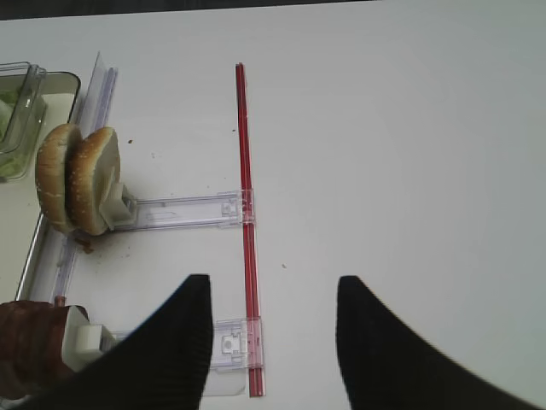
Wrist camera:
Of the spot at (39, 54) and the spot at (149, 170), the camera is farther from the spot at (39, 54).
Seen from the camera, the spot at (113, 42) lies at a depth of 578 millimetres.
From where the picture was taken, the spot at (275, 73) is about 536 millimetres away.
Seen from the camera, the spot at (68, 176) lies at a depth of 327 millimetres.
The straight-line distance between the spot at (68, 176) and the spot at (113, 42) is 323 millimetres.
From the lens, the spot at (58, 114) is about 490 millimetres away.
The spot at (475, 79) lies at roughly 521 millimetres from the camera.
